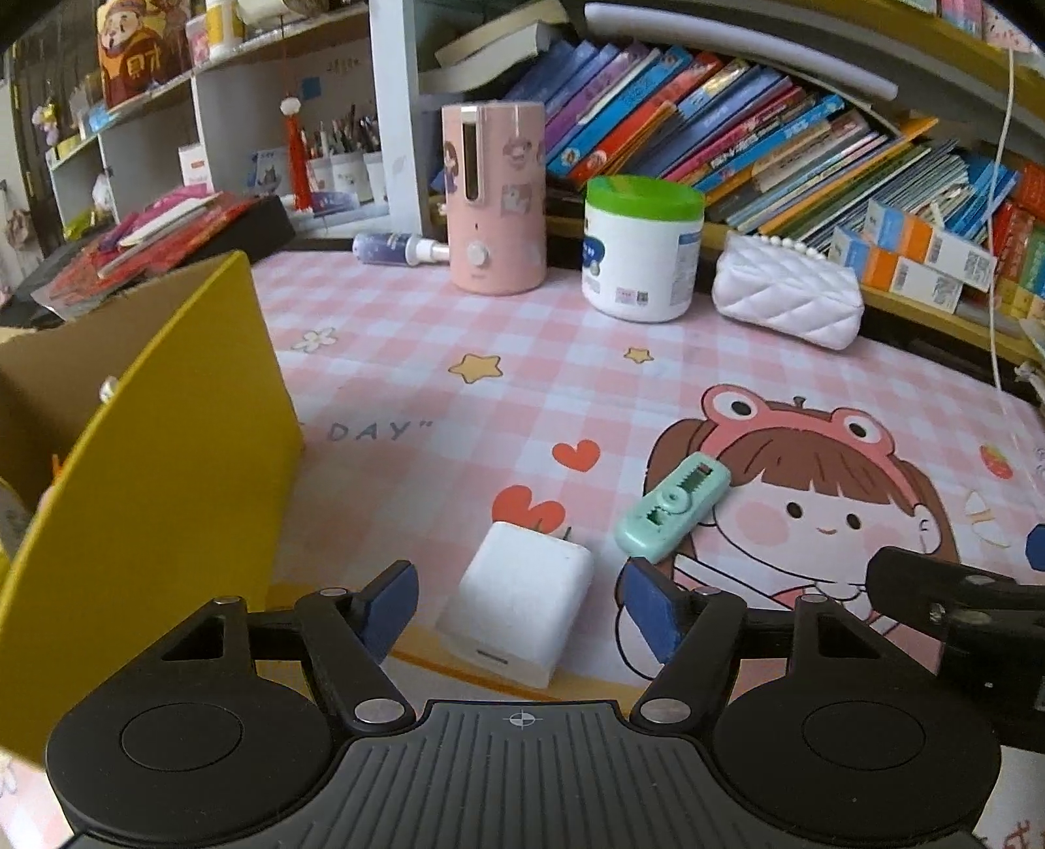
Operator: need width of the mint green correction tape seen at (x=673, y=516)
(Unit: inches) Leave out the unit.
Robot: 1.0
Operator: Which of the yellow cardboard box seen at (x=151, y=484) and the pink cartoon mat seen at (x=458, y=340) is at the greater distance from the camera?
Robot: pink cartoon mat
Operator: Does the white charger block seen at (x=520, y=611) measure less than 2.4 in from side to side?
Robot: Yes.
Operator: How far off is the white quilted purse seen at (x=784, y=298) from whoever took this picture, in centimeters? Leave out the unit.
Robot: 32.2
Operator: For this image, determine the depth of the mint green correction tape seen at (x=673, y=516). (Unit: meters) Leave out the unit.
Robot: 0.205
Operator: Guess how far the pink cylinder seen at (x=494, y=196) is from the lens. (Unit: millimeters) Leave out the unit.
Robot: 340
